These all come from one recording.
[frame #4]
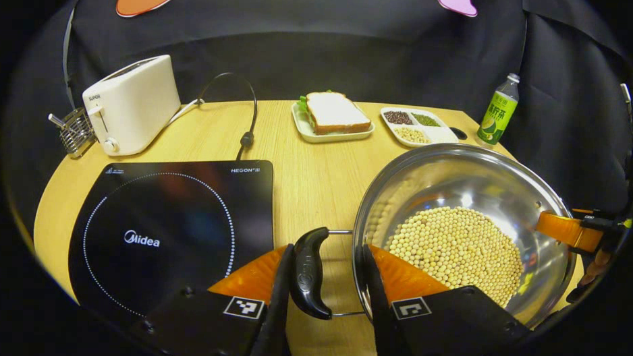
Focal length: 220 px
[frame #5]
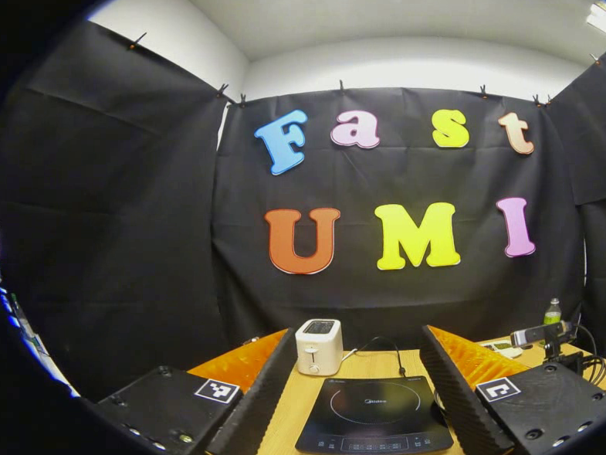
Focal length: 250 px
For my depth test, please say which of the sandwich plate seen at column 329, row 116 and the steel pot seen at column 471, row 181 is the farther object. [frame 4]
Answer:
sandwich plate
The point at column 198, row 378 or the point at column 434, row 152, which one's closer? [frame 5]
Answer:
point at column 198, row 378
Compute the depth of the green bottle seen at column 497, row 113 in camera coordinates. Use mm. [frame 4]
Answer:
328
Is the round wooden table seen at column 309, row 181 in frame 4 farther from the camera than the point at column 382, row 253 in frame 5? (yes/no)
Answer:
No.
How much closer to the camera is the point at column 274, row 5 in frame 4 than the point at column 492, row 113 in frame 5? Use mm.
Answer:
531
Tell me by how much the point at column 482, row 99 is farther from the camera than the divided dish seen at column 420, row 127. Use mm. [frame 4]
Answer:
172
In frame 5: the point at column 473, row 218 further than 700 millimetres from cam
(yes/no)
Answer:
Yes.
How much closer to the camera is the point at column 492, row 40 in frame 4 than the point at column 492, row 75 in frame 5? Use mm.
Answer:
677
